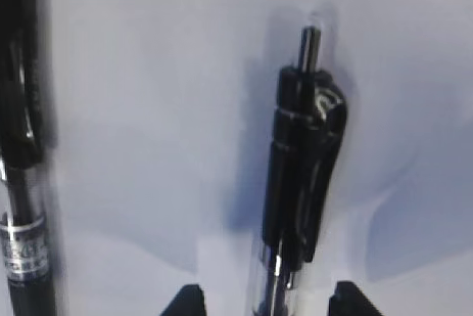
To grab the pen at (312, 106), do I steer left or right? right
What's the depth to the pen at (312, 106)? approximately 10.6 cm
